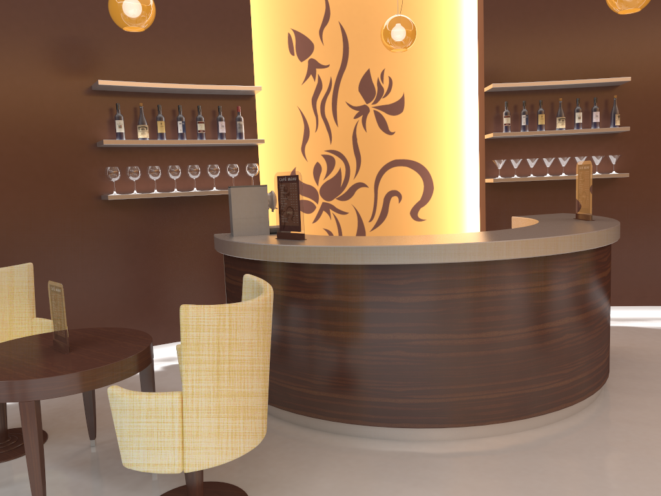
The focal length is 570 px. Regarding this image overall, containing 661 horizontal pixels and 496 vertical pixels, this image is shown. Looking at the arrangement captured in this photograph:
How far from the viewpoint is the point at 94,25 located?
4504 millimetres

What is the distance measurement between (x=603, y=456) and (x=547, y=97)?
3.69m

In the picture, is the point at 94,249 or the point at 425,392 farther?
the point at 94,249

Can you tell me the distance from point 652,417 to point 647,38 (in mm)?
3742

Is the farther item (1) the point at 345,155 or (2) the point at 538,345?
(1) the point at 345,155

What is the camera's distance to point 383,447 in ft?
10.2

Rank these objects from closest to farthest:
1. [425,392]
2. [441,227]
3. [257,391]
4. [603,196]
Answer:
[257,391], [425,392], [603,196], [441,227]

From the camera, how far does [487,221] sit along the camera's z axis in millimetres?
5650

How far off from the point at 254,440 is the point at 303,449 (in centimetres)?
82

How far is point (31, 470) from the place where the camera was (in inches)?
95.3

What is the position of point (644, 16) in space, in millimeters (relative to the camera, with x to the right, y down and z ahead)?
(2933, -2161, 5346)

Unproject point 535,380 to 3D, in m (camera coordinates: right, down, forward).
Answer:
(1.14, 0.74, 3.18)

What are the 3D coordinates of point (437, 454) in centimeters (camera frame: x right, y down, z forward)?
(56, 108, 300)

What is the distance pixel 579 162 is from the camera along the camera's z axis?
4110 mm

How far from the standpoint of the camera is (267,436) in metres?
3.29

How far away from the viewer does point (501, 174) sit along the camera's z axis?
5603mm

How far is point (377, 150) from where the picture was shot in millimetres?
6163

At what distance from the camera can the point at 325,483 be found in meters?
2.76

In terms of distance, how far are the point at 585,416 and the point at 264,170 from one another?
385 centimetres

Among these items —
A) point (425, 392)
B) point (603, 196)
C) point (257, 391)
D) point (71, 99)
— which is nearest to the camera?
point (257, 391)

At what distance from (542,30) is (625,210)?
1.90 metres

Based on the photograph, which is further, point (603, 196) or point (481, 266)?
point (603, 196)

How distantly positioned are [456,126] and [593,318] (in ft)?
11.0
